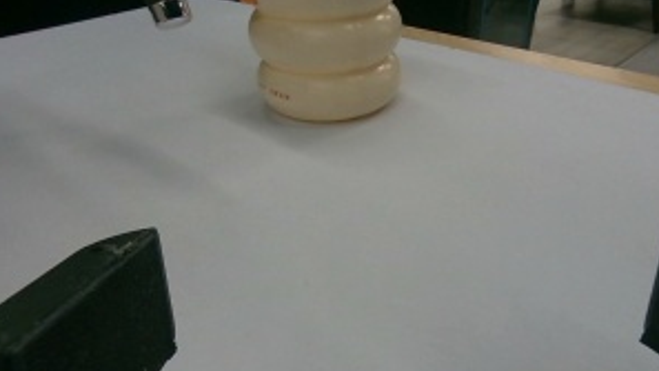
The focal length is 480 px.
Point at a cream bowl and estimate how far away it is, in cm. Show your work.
Location: (327, 54)
Opposite edges: (254, 42), (398, 37)
Size in the image = sqrt((398 - 254)**2 + (42 - 37)**2) = 144 px
True size ~ 9.2 cm
Distance = focal length * true size / size in the image = 480 * 9.2 / 144 = 30.7 cm
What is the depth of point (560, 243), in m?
0.224
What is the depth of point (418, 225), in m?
0.238
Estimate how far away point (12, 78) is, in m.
0.412
